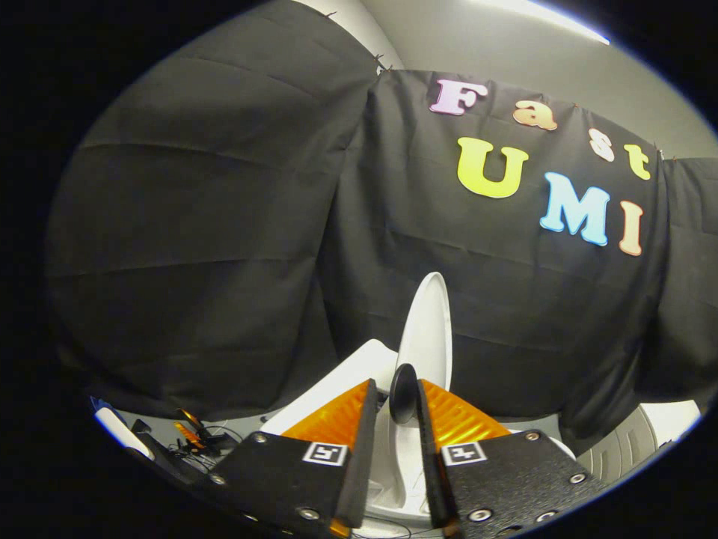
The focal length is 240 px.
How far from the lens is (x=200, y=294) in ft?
2.252

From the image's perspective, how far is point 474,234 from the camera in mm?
954

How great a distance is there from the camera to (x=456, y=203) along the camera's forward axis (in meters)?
0.978

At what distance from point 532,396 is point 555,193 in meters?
1.182

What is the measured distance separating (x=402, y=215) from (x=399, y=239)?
0.120m

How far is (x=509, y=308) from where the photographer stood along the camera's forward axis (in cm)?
89.2

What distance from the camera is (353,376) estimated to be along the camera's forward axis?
0.399 meters

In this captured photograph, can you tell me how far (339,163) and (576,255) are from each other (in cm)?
115.9

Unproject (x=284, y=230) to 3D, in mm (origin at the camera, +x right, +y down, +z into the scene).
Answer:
(-279, -163, 872)

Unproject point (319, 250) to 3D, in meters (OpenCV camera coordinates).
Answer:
(-0.174, -0.096, 1.065)

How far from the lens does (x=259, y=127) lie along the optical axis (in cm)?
66.6

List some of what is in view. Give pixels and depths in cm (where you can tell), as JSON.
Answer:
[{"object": "lid", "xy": [427, 329]}, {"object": "white toilet", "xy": [336, 385], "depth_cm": 36.2}, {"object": "small square marker", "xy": [324, 453]}]

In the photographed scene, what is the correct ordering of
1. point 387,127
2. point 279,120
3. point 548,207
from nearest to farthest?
point 279,120, point 548,207, point 387,127

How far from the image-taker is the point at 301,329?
102.4 cm

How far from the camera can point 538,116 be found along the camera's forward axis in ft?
2.641

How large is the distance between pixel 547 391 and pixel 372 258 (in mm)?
1204

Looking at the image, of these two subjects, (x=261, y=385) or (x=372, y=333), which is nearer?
(x=261, y=385)
